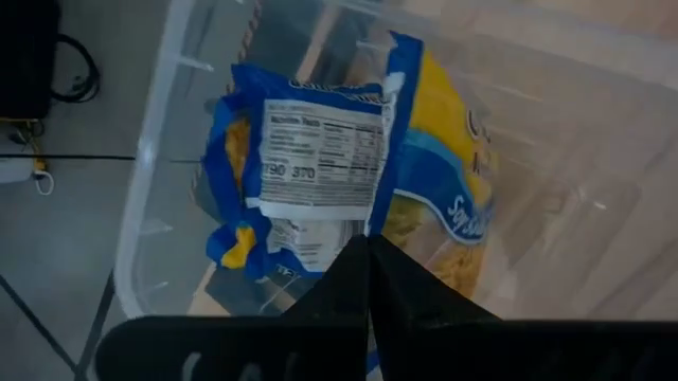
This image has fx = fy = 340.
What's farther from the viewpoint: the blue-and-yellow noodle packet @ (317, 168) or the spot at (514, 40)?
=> In terms of distance to the camera, between the blue-and-yellow noodle packet @ (317, 168) and the spot at (514, 40) the larger belongs to the spot at (514, 40).
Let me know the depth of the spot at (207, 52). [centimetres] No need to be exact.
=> The distance from the camera to the spot at (207, 52) is 15 centimetres.
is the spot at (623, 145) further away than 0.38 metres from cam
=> No
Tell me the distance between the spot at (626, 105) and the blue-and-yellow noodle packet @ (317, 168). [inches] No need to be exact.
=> The straight-line distance between the spot at (626, 105) and the blue-and-yellow noodle packet @ (317, 168) is 7 inches.
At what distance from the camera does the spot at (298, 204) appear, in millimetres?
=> The estimated depth of the spot at (298, 204) from the camera is 180 millimetres.
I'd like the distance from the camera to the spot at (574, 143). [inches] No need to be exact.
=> From where the picture was taken, the spot at (574, 143) is about 8 inches away.
